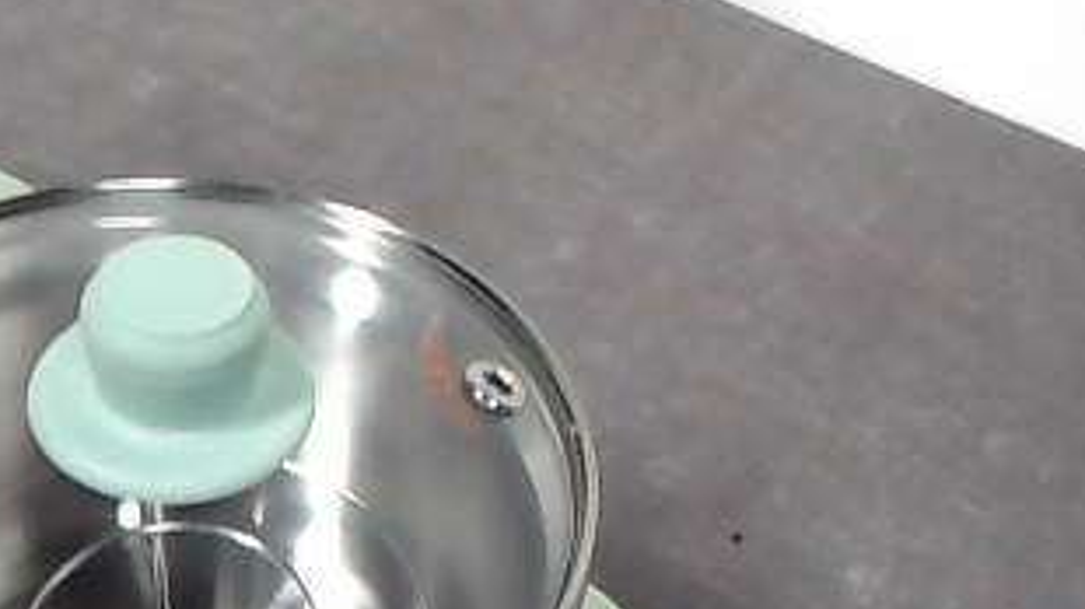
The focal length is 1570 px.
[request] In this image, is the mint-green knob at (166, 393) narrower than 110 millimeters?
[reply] yes
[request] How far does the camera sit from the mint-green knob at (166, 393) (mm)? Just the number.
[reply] 261
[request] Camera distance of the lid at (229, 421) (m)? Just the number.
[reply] 0.270
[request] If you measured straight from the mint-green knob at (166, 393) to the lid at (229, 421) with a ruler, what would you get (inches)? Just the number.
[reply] 0.5
